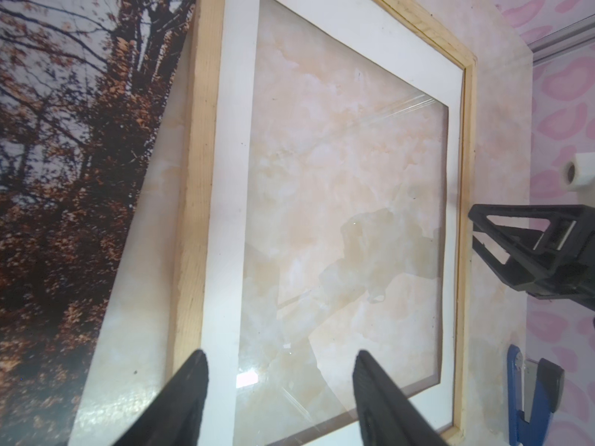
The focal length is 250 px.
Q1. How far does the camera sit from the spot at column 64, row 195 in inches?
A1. Around 4.5 in.

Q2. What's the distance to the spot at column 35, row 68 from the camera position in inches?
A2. Around 4.3 in.

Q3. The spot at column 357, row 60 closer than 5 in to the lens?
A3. No.

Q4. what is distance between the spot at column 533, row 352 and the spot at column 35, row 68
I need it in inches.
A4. Around 30.6 in.

